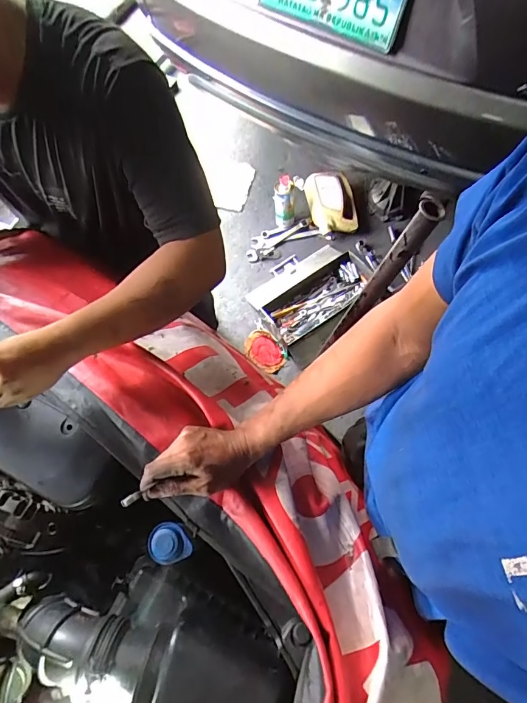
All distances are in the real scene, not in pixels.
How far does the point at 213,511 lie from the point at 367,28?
123.2 cm

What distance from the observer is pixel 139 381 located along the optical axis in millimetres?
638

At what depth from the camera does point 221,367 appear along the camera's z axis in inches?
27.03

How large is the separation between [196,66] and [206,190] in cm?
122.2

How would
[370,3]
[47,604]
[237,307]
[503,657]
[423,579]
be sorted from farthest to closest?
[237,307], [370,3], [47,604], [423,579], [503,657]

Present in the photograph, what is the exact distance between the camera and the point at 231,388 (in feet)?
2.204

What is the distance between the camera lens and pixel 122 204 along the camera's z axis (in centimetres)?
62.4

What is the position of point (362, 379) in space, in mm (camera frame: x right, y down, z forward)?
(117, 34, 513)

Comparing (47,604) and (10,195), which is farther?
(10,195)

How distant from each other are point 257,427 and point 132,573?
0.340 metres

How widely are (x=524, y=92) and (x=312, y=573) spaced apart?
3.942ft

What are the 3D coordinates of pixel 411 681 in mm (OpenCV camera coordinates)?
(170, 381, 500)

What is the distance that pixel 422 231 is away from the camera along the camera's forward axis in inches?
24.21

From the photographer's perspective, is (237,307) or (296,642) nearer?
(296,642)

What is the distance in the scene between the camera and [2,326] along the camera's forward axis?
650 millimetres

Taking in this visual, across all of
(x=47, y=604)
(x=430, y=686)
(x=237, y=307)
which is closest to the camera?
(x=430, y=686)

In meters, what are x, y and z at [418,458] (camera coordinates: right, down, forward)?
(0.134, 0.092, 0.375)

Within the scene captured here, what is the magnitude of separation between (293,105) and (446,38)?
1.679 feet

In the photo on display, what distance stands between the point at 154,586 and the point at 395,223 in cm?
182.4

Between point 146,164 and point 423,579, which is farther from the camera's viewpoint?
point 146,164

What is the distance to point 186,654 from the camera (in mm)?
530

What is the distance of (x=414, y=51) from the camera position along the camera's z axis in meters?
1.110

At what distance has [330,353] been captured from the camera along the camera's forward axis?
539 mm
